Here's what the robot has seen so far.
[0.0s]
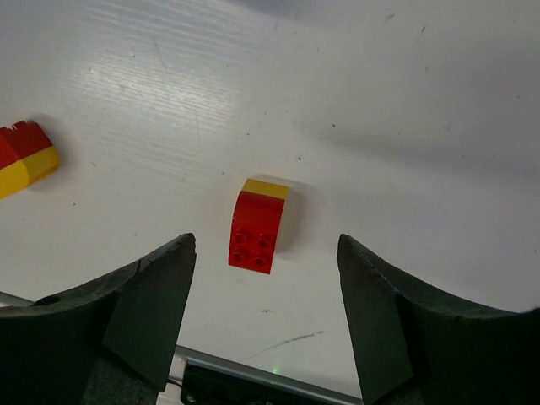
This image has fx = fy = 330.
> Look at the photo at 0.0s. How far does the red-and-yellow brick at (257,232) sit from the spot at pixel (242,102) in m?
0.087
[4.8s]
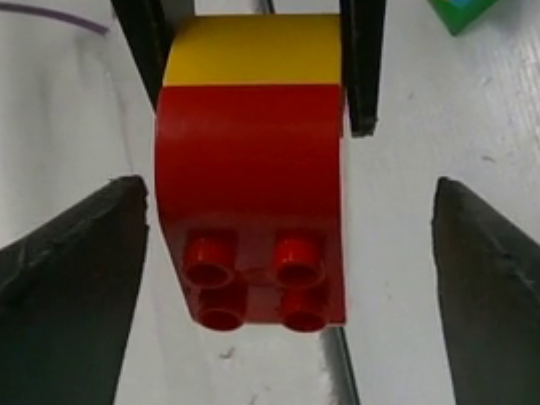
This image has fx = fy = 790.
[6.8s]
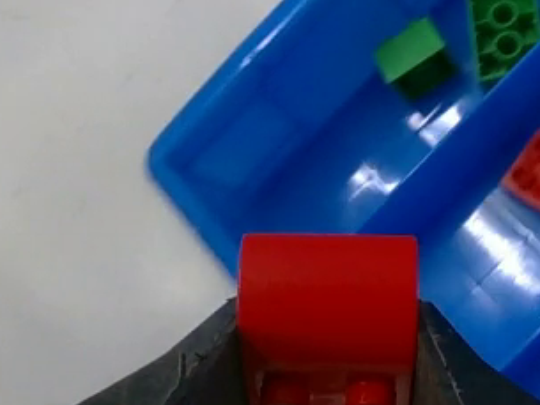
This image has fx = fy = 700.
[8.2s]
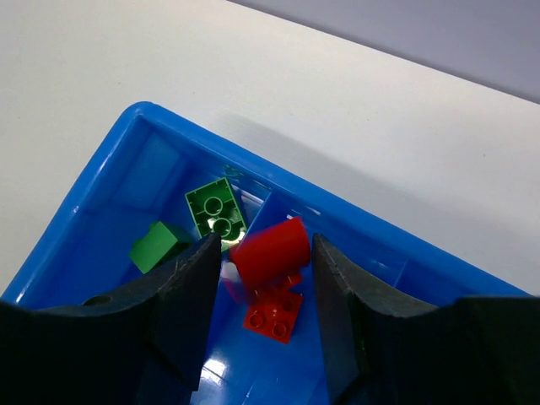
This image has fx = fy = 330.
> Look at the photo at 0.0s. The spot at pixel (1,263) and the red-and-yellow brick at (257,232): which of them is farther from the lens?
spot at pixel (1,263)
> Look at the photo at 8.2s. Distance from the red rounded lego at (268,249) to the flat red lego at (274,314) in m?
0.075
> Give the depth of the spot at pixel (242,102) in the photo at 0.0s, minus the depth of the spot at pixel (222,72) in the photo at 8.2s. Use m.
-0.057
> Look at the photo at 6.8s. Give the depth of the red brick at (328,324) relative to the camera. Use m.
0.120
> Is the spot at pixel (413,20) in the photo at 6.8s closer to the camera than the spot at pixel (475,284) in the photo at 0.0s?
Nope
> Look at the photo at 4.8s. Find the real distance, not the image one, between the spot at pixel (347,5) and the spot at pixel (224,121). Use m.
0.030
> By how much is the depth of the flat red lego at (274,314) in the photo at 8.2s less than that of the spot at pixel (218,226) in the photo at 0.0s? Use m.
0.061
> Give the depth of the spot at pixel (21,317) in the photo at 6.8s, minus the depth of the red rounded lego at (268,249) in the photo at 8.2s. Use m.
0.290
